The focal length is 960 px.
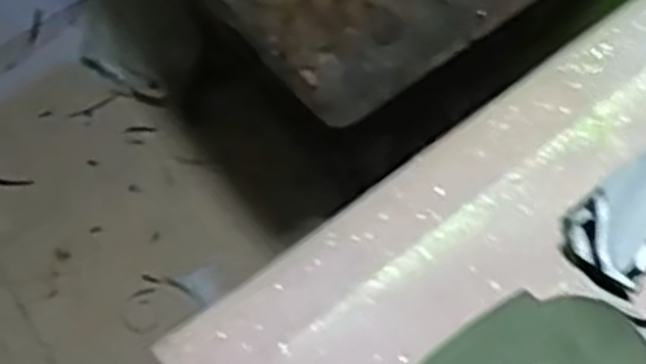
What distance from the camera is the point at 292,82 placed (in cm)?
78.1

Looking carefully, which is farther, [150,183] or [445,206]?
[150,183]

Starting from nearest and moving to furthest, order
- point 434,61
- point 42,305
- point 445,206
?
point 445,206 < point 434,61 < point 42,305

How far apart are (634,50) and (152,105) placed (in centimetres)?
114.4

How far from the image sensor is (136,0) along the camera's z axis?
1.834m

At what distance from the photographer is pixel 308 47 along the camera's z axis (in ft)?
2.568

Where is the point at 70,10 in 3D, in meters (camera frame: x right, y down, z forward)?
(-0.473, -0.330, 1.936)

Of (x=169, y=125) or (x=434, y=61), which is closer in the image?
(x=434, y=61)

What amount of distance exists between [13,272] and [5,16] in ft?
1.980

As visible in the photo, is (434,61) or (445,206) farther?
(434,61)

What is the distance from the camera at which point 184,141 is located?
5.548 feet

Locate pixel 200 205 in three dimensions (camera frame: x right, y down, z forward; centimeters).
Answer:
(-19.3, 3.7, 162.1)

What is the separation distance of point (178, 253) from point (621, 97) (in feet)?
3.331

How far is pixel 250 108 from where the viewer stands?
1682 mm

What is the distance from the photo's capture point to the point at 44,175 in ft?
5.664

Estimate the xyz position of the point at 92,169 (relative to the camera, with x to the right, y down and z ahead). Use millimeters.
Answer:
(-381, -23, 1718)

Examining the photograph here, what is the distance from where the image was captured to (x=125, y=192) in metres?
1.653

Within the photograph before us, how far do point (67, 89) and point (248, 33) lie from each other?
3.569ft

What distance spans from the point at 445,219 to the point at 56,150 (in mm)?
1209

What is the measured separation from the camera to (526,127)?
69.3 cm

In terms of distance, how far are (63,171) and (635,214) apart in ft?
4.252

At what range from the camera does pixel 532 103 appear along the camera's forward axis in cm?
69.7

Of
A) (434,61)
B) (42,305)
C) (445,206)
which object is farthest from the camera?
(42,305)
